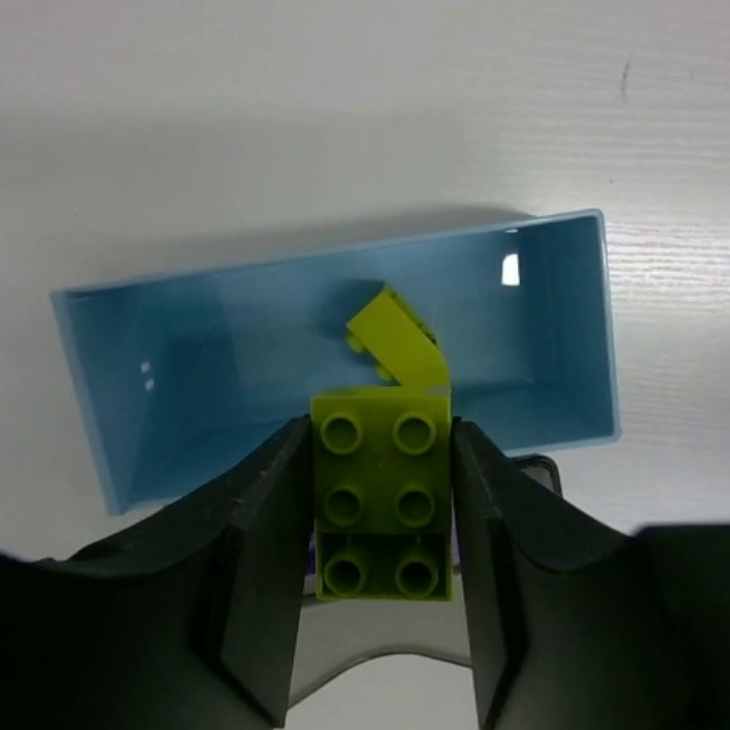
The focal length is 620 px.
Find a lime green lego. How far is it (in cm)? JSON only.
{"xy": [390, 330], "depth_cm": 22.4}
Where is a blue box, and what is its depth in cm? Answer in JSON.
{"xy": [190, 365], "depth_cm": 25.9}
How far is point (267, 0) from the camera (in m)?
0.234
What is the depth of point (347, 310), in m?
0.256
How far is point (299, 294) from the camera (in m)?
0.254
